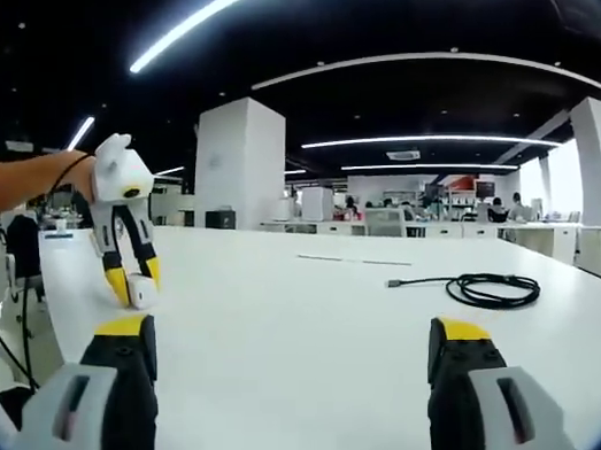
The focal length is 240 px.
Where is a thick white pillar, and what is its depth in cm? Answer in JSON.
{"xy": [240, 142], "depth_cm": 348.3}
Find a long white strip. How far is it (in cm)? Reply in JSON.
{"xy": [417, 137], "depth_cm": 457.5}
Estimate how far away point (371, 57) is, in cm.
246.0
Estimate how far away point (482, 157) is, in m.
4.880
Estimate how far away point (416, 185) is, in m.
5.439
